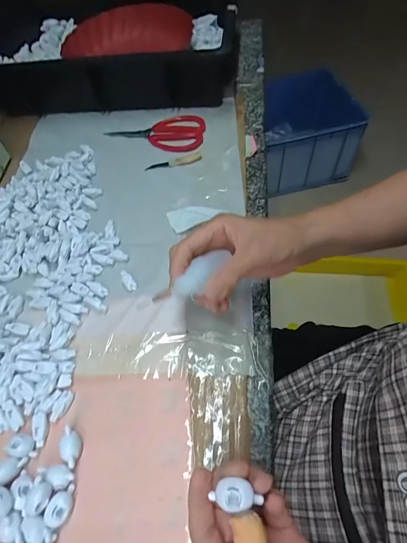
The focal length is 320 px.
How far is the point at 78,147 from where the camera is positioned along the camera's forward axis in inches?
20.77

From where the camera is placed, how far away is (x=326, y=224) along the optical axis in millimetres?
304

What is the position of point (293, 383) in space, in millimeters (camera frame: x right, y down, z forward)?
(112, 140, 395)

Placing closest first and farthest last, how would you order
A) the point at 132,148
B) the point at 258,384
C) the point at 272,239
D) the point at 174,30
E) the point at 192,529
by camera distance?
the point at 192,529, the point at 272,239, the point at 258,384, the point at 132,148, the point at 174,30

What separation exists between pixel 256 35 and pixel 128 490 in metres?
0.872

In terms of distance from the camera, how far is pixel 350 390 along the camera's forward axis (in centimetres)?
33.7

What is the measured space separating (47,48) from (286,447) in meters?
0.887

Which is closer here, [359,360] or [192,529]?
[192,529]

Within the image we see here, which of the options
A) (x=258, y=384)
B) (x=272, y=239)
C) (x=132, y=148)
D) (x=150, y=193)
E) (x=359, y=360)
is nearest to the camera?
(x=272, y=239)

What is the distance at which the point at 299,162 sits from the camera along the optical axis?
1.338 m

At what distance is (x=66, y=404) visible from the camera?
0.304m

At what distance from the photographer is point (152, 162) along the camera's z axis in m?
0.488

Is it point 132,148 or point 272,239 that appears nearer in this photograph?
point 272,239

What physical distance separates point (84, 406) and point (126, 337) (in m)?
0.076

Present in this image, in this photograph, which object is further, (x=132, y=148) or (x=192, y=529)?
(x=132, y=148)

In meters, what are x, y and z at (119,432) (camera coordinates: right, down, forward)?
(-0.077, 0.148, 0.291)

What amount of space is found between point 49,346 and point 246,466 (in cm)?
23.7

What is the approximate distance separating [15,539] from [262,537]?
0.200 m

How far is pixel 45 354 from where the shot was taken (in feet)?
1.094

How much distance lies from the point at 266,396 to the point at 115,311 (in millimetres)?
186

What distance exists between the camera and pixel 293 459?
1.129 ft

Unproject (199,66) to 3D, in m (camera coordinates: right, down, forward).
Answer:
(-0.006, -0.316, 0.490)

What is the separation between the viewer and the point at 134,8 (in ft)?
2.156
